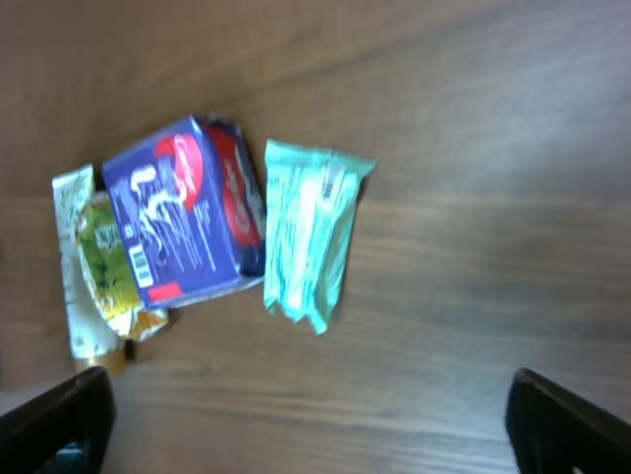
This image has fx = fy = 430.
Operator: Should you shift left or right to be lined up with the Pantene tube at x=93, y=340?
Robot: left
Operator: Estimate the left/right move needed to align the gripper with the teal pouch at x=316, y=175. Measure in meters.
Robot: 0.004 m to the right
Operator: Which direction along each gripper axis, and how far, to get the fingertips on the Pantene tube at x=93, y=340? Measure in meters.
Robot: 0.213 m to the left, 0.197 m down, 0.265 m forward
